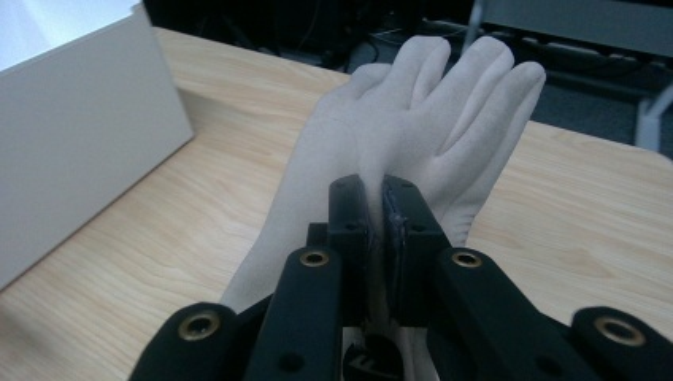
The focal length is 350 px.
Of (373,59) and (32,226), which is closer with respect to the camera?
(32,226)

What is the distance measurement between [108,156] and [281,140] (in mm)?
170

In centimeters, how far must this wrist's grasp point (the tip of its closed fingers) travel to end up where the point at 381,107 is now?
3.9

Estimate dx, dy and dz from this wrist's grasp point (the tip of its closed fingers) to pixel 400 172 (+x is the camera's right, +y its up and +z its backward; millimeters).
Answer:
(13, 12, -3)

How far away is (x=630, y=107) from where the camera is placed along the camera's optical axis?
4.796 ft

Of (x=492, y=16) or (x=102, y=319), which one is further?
(x=492, y=16)

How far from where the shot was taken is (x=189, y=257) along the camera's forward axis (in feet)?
0.961

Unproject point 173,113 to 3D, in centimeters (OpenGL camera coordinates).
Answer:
(-17.1, 8.1, -36.2)

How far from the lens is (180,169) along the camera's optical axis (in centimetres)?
36.6

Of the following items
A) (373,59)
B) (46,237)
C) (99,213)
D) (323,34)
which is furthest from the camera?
(373,59)

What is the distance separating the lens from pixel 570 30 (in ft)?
4.063

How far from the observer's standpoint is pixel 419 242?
0.074m

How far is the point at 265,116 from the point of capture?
0.427 meters

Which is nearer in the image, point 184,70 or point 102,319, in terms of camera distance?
point 102,319

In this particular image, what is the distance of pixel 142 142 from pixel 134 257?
0.117 meters

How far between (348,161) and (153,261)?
25.1cm

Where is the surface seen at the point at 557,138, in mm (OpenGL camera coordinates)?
(253, 58, -390)

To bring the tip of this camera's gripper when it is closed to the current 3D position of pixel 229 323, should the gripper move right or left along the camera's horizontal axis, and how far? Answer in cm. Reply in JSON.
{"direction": "left", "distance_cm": 2.7}

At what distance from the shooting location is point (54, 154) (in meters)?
0.273

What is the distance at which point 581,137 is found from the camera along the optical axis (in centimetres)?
39.2

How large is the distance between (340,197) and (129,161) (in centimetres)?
32.0

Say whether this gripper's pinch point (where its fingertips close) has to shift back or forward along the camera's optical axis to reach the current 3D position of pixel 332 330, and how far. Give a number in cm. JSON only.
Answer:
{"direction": "back", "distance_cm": 6.0}

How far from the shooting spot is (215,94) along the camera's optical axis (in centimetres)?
46.4

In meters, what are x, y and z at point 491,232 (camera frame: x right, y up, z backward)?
(0.138, -0.038, -0.305)

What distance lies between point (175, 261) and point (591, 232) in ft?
1.189

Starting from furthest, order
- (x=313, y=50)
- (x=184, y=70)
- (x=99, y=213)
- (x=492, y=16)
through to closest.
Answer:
(x=313, y=50)
(x=492, y=16)
(x=184, y=70)
(x=99, y=213)

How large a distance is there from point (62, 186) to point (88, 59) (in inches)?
4.20
